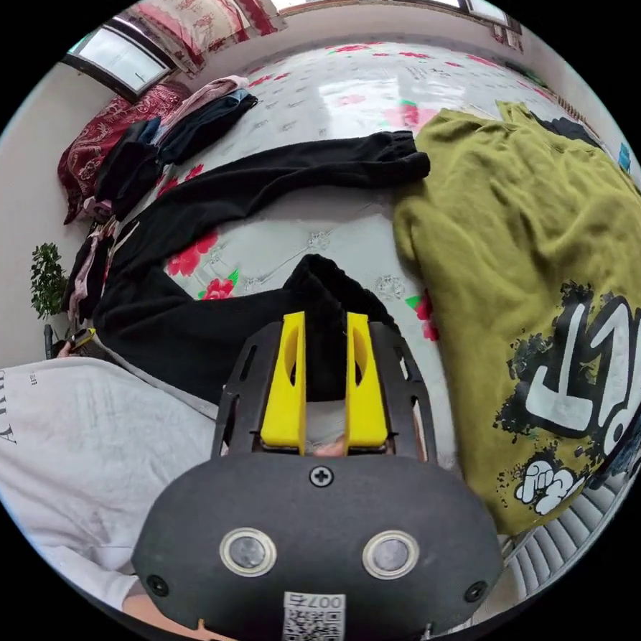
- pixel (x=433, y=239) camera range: 19.9 cm
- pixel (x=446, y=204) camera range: 21.3 cm
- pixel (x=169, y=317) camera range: 30.0 cm
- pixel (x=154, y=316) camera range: 31.5 cm
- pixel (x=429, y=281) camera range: 20.2 cm
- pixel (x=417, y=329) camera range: 22.0 cm
